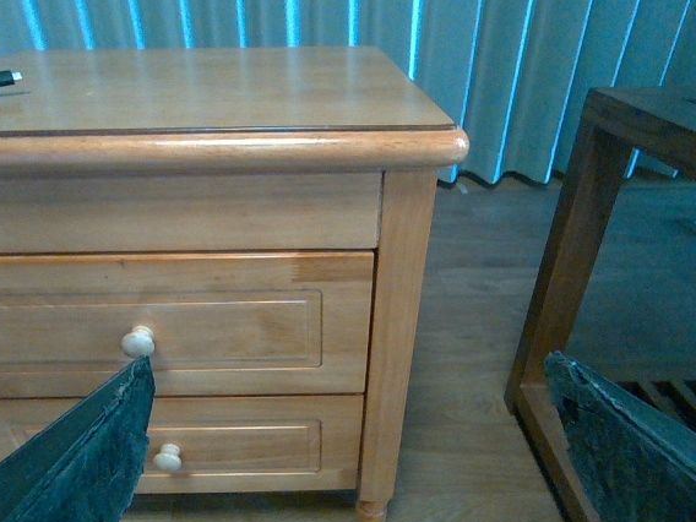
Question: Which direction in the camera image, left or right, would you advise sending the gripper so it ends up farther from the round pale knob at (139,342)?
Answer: Right

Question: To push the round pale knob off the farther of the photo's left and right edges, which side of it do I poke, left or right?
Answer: Left

